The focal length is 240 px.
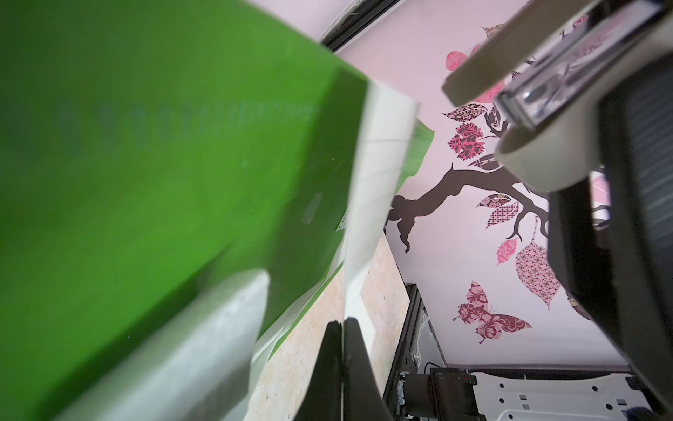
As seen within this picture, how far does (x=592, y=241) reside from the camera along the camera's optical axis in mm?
89

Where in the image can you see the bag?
[145,153]

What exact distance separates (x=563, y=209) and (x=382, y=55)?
0.723 meters

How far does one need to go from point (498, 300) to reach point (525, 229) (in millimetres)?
214

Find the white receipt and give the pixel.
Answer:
(382,153)

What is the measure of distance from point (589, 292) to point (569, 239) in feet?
0.086

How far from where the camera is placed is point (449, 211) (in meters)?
0.690

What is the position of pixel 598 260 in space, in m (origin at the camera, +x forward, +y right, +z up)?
(0.091, 0.101, -0.020)

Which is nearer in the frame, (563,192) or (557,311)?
(563,192)

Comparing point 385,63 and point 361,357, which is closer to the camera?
point 361,357

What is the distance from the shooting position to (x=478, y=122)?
615 mm

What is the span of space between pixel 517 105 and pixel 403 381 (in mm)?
547

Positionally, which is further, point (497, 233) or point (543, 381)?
point (497, 233)

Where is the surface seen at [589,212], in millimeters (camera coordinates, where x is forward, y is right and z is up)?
(85, 91, -3)

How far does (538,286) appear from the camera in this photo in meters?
0.636

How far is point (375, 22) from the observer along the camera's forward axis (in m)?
0.671

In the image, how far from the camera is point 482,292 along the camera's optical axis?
70.2 centimetres

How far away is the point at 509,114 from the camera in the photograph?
6.5 centimetres

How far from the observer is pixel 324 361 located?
0.072 metres
